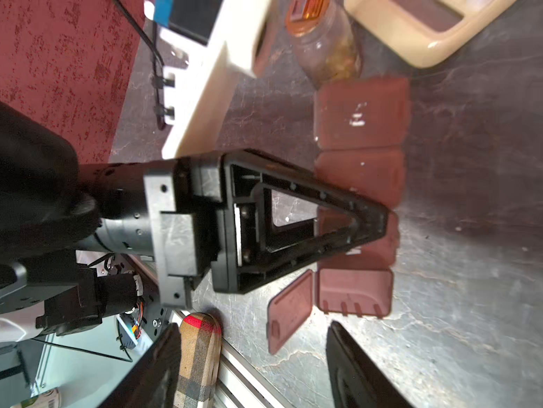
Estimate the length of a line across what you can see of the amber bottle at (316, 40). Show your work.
Physical size ≈ 5.5 cm
Opposite edges: (292, 48), (352, 29)
Apparent size = √((352 − 292)² + (48 − 29)²) = 63 px
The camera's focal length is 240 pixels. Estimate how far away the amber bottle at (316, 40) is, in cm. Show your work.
Distance = focal length × physical size / apparent size = 240 × 5.5 / 63 = 21.0 cm
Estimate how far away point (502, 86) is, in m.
0.188
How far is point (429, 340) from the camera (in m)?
0.198
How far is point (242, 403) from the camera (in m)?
0.292
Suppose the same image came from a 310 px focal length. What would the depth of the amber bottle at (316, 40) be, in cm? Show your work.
Distance = focal length × physical size / apparent size = 310 × 5.5 / 63 = 27.1 cm
